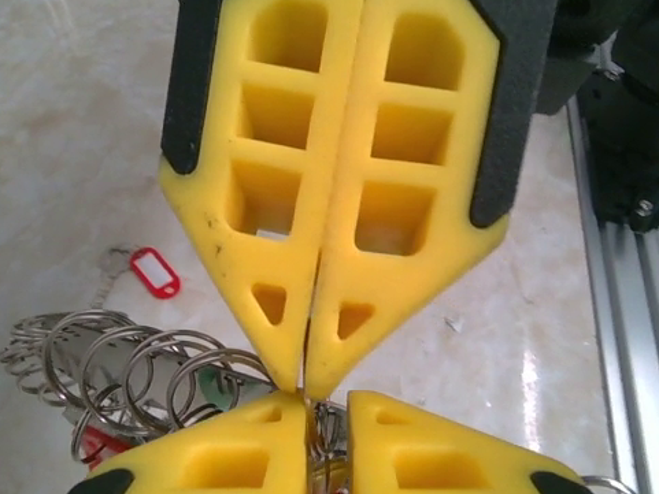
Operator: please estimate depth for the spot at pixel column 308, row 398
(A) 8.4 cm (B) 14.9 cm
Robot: (A)
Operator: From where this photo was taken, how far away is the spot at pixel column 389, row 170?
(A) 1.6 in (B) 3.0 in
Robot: (B)
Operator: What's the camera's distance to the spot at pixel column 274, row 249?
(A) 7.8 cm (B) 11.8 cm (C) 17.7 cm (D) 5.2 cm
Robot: (A)
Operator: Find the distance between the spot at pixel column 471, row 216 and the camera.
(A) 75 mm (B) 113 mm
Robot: (A)
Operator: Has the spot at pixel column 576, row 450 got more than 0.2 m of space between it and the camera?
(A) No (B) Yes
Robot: (B)
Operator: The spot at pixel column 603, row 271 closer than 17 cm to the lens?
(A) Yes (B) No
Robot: (B)
